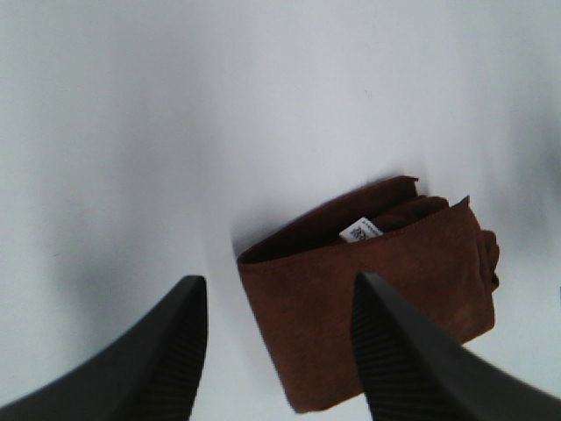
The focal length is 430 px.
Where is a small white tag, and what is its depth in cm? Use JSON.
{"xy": [357, 231], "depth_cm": 30.7}
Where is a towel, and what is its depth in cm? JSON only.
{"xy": [314, 303], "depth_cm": 25.1}
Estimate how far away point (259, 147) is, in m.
0.30
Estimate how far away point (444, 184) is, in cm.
35.1
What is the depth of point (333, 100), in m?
0.32
